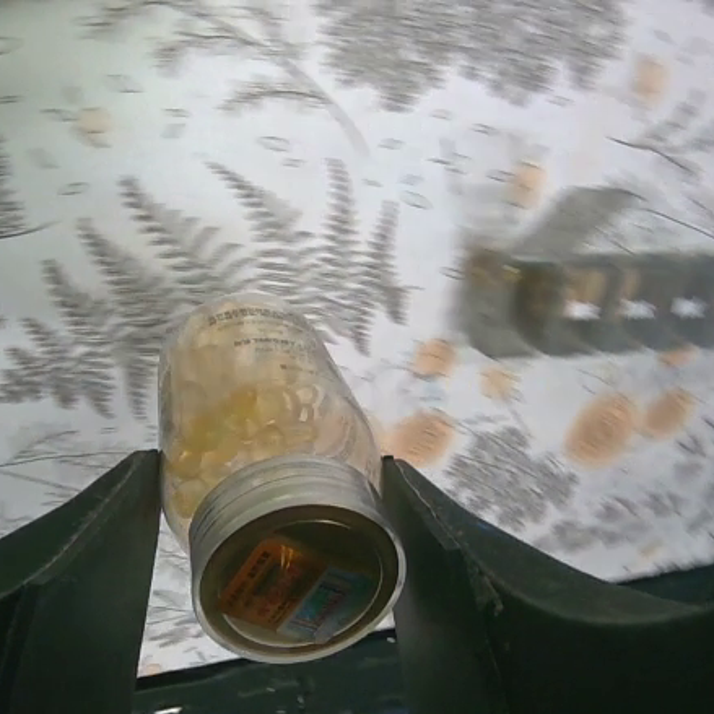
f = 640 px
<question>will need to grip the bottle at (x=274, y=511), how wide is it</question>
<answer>Approx. 4.8 cm.</answer>
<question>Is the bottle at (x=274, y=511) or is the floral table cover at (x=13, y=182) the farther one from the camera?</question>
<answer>The floral table cover.</answer>
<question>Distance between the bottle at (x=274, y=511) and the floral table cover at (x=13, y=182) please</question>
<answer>Approx. 14.6 cm.</answer>
